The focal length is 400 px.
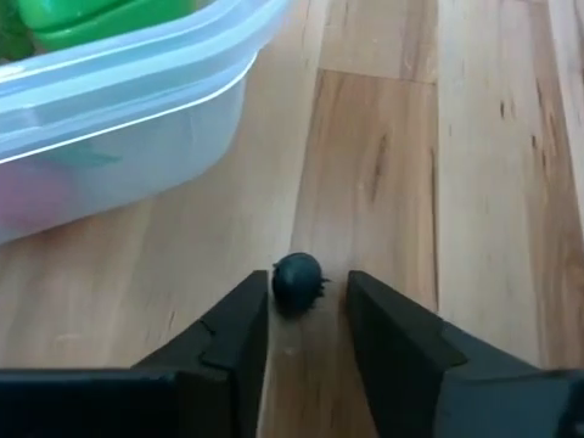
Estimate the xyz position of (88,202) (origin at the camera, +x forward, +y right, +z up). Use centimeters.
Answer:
(10.4, -5.5, 0.4)

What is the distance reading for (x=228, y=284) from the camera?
0.356 feet

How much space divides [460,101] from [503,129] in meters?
0.017

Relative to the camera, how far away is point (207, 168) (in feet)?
0.398

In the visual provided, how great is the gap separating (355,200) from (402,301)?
4.3 centimetres

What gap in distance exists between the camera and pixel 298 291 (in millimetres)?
104

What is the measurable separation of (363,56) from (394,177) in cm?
5.1

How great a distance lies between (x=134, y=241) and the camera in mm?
112

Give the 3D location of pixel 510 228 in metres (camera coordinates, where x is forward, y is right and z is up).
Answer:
(0.121, 0.066, -0.003)

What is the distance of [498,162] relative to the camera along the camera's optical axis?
13.0 centimetres

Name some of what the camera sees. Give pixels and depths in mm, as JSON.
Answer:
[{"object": "tupperware", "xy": [69, 114], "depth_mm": 60}]

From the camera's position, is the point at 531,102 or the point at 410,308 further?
the point at 531,102

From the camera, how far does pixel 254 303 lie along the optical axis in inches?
3.21

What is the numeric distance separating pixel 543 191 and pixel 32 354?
0.511ft

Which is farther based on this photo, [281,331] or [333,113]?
[333,113]

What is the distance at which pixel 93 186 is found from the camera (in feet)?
0.322

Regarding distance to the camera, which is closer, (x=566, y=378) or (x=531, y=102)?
(x=566, y=378)

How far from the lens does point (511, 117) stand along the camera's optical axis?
137 millimetres
